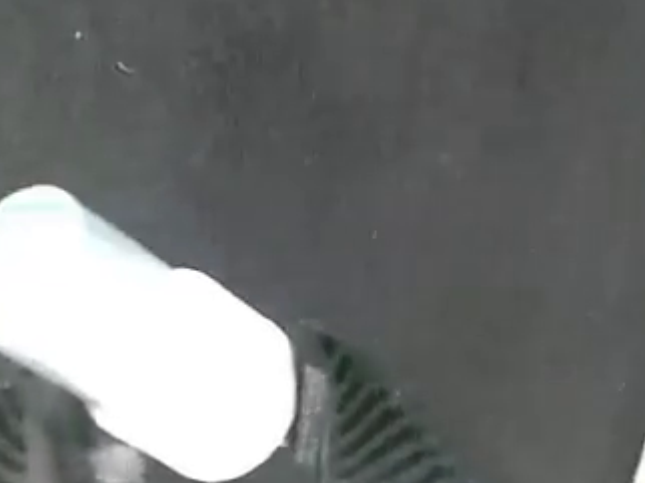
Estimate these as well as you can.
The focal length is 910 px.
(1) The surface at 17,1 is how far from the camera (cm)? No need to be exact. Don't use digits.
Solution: Fourteen centimetres
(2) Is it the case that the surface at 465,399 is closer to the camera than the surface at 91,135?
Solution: No
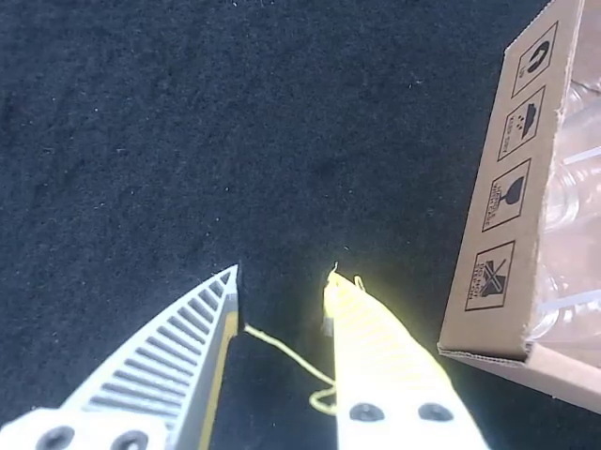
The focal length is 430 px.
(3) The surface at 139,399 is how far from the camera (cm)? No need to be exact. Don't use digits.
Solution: Eight centimetres
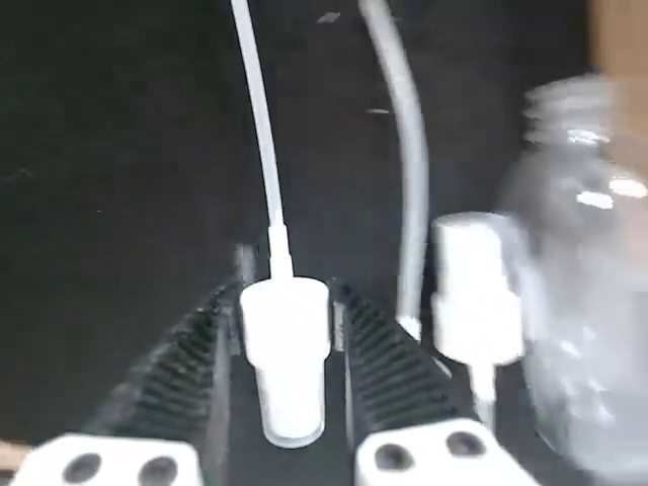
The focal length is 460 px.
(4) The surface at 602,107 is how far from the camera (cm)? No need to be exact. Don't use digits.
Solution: Twelve centimetres
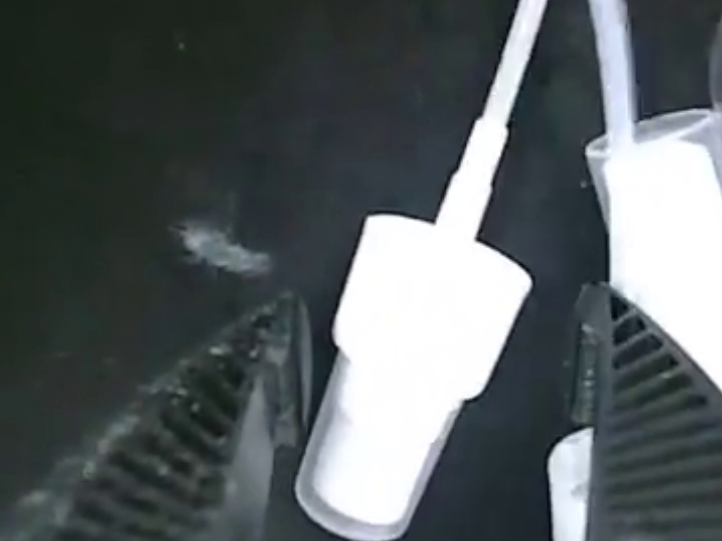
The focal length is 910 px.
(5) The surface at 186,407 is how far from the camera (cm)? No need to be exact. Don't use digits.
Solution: Eleven centimetres
